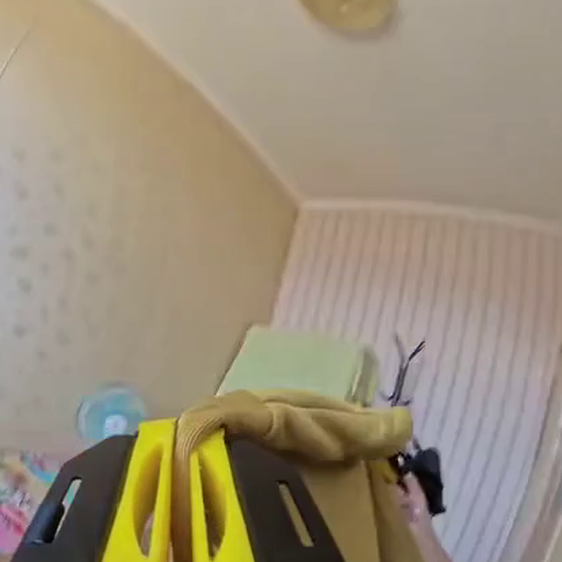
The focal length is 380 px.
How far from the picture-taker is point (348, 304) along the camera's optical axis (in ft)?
11.449

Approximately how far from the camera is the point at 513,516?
7.468 feet

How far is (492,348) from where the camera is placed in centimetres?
284.4

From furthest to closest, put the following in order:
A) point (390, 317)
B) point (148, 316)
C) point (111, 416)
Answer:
point (390, 317)
point (148, 316)
point (111, 416)

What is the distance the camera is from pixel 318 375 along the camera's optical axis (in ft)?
9.519

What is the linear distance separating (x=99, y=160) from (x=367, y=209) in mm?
2451

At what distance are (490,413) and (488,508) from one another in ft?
2.316

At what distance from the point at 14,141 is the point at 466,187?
124.31 inches

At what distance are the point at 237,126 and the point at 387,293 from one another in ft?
6.054

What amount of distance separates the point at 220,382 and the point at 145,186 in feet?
5.393

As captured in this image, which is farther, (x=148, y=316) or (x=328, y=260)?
(x=328, y=260)

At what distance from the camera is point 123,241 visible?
7.437ft

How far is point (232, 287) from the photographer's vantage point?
3209 millimetres

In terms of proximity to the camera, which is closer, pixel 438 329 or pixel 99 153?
pixel 99 153

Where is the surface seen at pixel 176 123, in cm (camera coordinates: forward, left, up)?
(263.4, 65.3, 113.8)

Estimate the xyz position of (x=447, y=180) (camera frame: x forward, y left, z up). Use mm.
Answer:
(3158, -1370, 893)

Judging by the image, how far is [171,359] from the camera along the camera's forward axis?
2646 mm

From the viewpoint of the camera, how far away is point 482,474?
2.500 metres

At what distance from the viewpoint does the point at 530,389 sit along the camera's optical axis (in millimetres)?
2615

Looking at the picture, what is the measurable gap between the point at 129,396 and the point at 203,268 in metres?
1.302

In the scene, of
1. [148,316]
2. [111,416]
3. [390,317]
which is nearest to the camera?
[111,416]

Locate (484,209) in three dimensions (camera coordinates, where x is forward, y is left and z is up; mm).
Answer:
(3277, -1763, 733)
